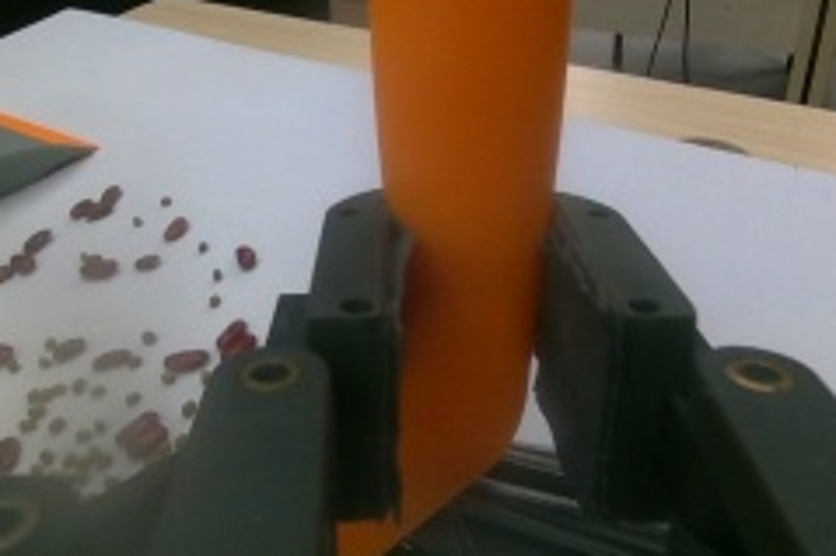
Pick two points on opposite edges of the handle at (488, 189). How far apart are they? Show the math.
Physical size ≈ 1.9 cm
Edges: (387, 185), (551, 192)
Apparent size = √((551 − 387)² + (192 − 185)²) = 164 px
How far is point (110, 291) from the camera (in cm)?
33.2
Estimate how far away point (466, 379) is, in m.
0.097
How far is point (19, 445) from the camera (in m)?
0.264
